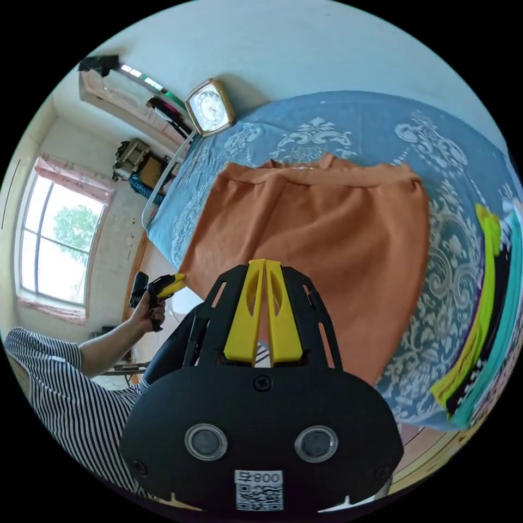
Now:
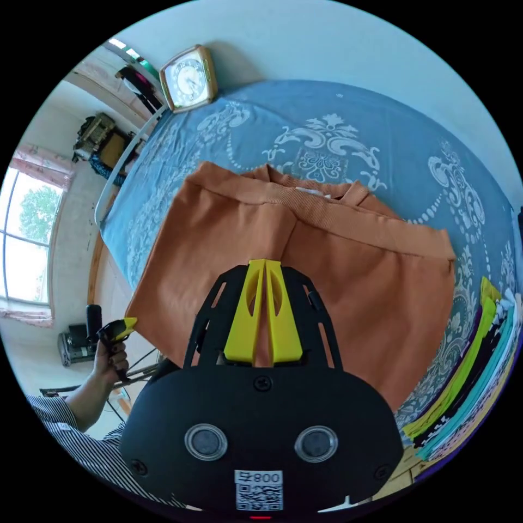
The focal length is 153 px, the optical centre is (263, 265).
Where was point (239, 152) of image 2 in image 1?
[255, 157]
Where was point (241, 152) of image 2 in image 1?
[255, 157]
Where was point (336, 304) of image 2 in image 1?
[314, 221]
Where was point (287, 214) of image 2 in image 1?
[280, 179]
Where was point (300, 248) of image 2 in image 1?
[290, 195]
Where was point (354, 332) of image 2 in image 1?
[332, 237]
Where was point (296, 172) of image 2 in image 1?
[291, 161]
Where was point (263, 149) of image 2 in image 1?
[270, 152]
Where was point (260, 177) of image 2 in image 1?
[267, 167]
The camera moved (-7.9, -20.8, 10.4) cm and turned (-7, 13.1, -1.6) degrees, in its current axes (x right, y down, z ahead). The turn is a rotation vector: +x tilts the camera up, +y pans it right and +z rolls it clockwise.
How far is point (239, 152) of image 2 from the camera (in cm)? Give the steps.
Same point in image 1: (255, 157)
Lens distortion: too large to triangulate
Estimated depth ≈ 42.5 cm
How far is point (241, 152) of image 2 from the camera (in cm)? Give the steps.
Same point in image 1: (255, 157)
Lens distortion: too large to triangulate
Estimated depth ≈ 42.4 cm
